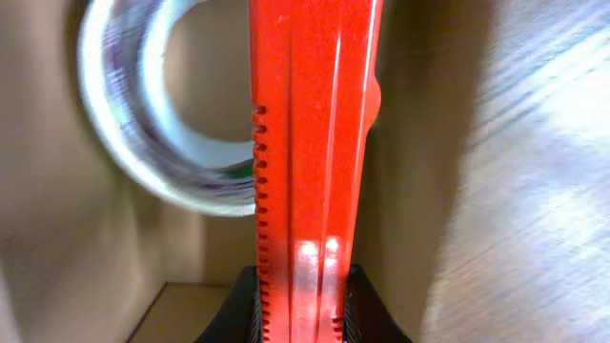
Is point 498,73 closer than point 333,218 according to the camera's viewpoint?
No

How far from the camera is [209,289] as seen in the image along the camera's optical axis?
20.4cm

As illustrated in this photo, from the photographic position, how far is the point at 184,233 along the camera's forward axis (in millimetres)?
198

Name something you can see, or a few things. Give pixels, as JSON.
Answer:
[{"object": "clear tape roll", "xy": [143, 124]}]

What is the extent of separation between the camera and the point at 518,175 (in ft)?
0.628

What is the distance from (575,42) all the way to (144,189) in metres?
0.259

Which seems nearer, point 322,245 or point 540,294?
point 322,245

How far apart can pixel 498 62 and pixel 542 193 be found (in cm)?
9.0

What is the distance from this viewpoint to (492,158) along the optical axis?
188mm

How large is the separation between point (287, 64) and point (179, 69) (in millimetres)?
134

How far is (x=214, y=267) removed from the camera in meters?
0.204

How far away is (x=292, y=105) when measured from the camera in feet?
0.199

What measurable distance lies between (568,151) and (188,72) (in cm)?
23.0

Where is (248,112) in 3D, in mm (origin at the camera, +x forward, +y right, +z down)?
(177, -33, -34)

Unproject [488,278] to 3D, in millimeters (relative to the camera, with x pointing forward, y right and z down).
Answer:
(213, 127, 74)

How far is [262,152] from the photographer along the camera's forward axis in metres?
0.065

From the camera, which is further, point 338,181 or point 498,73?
point 498,73

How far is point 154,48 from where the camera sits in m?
0.160
